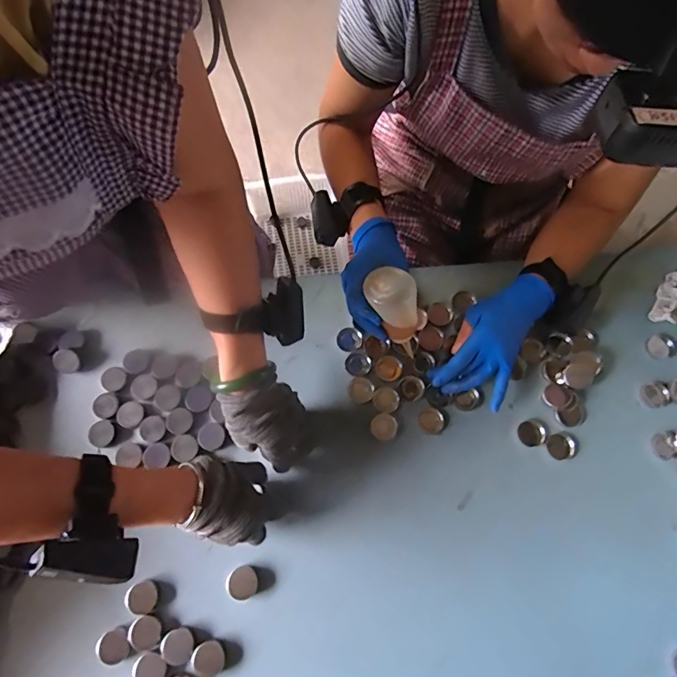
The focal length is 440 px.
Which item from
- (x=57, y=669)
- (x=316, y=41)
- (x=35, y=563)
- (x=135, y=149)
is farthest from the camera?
(x=316, y=41)

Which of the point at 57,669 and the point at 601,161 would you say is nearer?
the point at 57,669

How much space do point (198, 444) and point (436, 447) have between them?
302 mm

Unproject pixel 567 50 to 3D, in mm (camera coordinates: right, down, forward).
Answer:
(178, -224, 345)

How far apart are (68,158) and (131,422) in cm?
38.8

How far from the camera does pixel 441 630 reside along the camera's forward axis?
1.651 feet

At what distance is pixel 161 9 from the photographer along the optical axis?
0.217 meters

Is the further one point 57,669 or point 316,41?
point 316,41

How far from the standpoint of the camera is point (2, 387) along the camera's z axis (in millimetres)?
569

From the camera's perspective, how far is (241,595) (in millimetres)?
504

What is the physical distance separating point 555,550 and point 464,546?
4.14 inches

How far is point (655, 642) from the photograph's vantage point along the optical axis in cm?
50.0

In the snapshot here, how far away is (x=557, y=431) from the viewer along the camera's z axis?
567 millimetres

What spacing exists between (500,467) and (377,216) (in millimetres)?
354

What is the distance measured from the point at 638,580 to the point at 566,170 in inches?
19.81

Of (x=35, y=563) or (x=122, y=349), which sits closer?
(x=35, y=563)

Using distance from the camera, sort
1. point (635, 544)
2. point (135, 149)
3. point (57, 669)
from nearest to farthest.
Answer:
point (135, 149), point (57, 669), point (635, 544)

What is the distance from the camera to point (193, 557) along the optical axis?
516 mm

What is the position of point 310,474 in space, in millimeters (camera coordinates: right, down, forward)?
(-35, 170, 553)

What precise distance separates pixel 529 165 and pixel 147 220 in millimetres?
459

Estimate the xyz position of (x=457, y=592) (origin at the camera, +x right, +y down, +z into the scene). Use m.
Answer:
(0.139, 0.297, 0.520)

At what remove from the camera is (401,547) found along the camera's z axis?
54.2 centimetres

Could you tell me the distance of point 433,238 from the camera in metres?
0.742
